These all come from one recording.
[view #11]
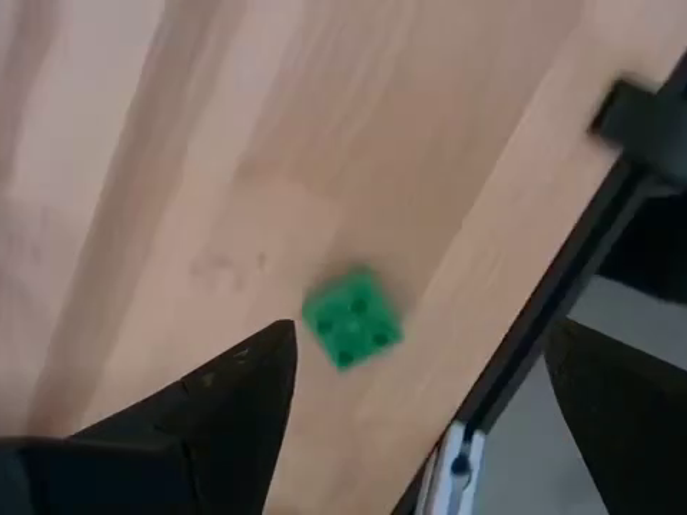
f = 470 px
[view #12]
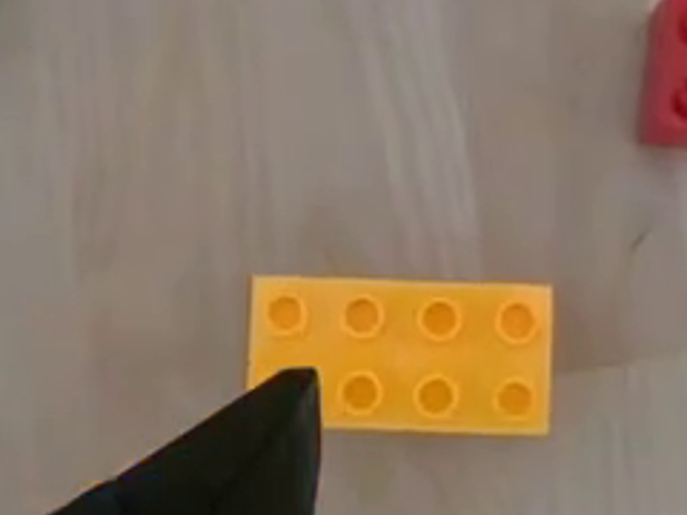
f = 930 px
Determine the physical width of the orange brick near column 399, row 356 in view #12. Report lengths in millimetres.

31 millimeters

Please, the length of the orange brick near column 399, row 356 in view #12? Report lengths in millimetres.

62 millimeters

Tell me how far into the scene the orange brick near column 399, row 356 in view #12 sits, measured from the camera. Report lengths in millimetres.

191 millimeters

